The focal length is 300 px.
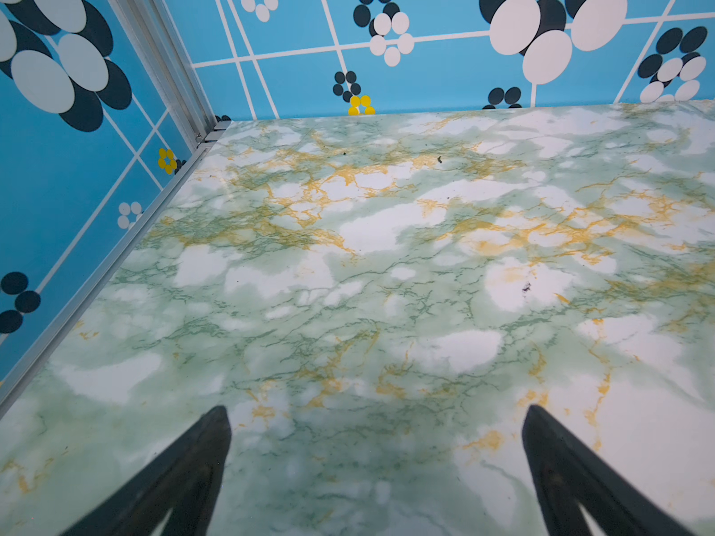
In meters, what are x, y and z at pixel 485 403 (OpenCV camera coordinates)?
(0.070, 0.068, 0.163)

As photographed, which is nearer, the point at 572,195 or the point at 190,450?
the point at 190,450

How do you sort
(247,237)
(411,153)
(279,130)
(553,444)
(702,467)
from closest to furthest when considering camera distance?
(553,444) < (702,467) < (247,237) < (411,153) < (279,130)

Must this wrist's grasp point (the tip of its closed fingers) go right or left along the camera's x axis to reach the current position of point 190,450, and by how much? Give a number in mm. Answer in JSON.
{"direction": "left", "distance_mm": 47}

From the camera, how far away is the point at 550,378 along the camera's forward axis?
165mm

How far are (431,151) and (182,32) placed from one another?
0.34 m

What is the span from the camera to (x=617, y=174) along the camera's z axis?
255 millimetres

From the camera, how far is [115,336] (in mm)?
219

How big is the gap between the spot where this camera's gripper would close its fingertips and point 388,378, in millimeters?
83

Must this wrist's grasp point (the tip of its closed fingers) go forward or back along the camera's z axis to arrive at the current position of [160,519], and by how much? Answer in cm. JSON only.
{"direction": "back", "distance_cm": 2.3}

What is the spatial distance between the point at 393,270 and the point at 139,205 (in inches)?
13.15

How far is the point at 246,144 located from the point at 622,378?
15.66 inches

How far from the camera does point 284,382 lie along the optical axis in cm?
18.5

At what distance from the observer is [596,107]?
0.33 meters

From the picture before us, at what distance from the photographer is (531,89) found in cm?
37.0

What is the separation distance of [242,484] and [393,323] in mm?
111

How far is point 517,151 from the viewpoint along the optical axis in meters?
0.29

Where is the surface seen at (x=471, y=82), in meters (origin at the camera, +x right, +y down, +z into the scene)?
(0.150, -0.228, 0.373)

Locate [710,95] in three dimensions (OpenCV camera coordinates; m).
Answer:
(0.453, -0.206, 0.346)

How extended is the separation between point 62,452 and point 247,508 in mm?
112

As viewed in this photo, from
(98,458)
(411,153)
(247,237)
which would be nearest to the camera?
(98,458)

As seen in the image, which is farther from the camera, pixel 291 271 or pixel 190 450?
pixel 291 271

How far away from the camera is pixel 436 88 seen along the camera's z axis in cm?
38.4

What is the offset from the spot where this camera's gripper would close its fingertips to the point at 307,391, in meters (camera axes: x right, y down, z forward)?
(-0.033, 0.021, 0.083)

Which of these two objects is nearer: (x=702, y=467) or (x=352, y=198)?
(x=702, y=467)

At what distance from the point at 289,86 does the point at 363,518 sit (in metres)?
0.44

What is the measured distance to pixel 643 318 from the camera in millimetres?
177
